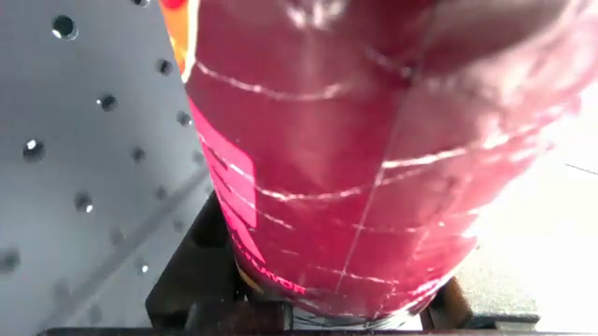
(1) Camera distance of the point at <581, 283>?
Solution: 17.4 centimetres
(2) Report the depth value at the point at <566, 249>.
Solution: 18.7 centimetres
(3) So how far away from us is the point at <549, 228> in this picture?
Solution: 19.6 centimetres
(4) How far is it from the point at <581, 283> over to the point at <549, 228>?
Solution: 3.5 centimetres
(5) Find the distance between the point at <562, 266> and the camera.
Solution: 17.9 centimetres
